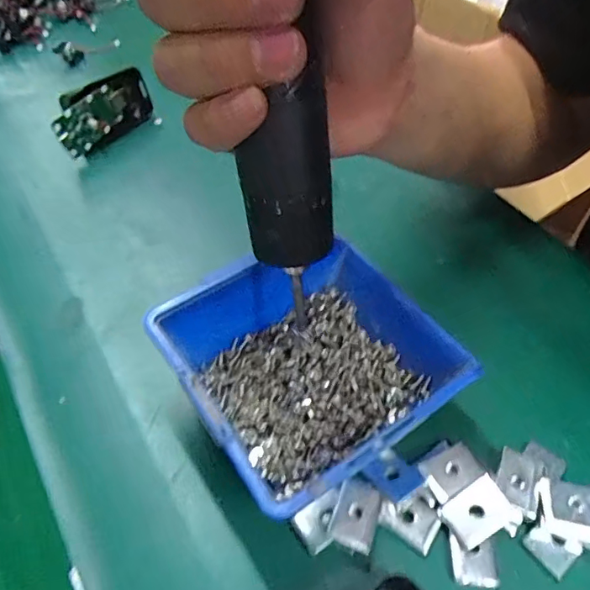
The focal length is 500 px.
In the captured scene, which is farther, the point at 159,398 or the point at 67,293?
the point at 67,293

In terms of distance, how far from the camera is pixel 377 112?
0.20 metres

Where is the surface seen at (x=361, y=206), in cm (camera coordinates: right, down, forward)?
(4.5, -6.0, 34.1)

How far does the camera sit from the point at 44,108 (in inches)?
16.51

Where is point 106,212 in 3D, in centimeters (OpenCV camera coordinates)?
(-13.5, -5.9, 36.0)

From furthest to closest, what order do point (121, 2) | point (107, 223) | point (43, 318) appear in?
point (121, 2), point (107, 223), point (43, 318)

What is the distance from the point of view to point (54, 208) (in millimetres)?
359

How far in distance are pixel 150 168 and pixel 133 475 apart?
248 mm

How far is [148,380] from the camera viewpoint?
279 mm

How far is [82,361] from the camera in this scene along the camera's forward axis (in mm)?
286

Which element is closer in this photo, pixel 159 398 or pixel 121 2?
pixel 159 398

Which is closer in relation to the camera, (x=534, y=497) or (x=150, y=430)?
(x=534, y=497)

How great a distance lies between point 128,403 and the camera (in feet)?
0.89

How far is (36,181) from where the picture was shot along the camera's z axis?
1.240 ft

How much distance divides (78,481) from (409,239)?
0.799ft

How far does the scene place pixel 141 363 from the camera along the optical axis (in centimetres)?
28.6

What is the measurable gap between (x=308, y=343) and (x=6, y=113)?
1.122ft

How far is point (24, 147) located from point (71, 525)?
0.30m

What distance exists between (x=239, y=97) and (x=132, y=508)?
0.630 ft

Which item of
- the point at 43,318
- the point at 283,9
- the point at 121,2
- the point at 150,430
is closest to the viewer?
the point at 283,9

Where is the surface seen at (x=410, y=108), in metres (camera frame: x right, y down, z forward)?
(0.049, -0.079, 0.214)

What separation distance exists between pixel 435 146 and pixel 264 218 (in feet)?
0.37

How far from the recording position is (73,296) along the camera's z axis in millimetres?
315
